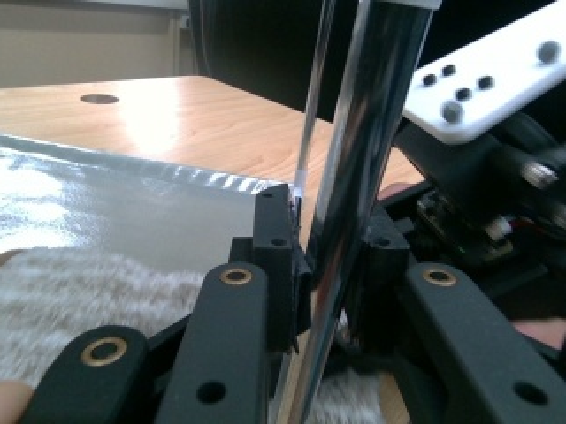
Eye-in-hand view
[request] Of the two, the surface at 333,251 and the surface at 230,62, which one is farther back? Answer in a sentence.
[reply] That would be the surface at 230,62.
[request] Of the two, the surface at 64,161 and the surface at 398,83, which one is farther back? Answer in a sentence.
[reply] That would be the surface at 64,161.
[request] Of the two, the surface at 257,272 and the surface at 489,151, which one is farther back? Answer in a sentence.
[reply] That would be the surface at 489,151.
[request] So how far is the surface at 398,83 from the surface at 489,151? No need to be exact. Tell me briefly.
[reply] Best guess: 5 cm.
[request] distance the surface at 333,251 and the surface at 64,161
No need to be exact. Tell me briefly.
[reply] Estimated: 35 cm.
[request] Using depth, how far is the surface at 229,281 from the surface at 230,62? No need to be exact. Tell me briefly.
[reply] Best guess: 150 cm.
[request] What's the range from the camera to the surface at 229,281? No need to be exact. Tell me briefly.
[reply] Roughly 7 cm.
